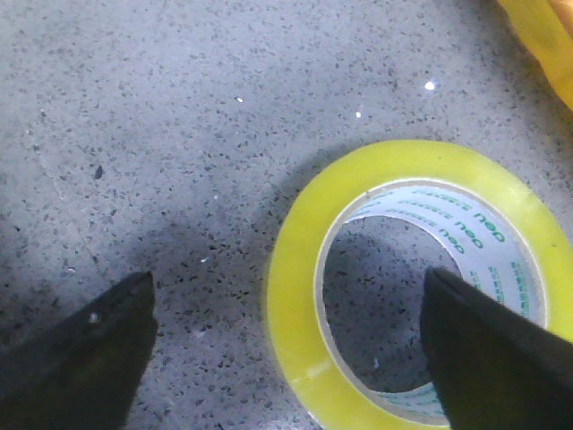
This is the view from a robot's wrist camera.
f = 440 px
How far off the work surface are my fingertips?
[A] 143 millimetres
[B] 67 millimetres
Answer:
[B] 67 millimetres
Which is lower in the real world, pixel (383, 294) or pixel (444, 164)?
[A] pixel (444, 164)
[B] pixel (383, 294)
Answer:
[B] pixel (383, 294)
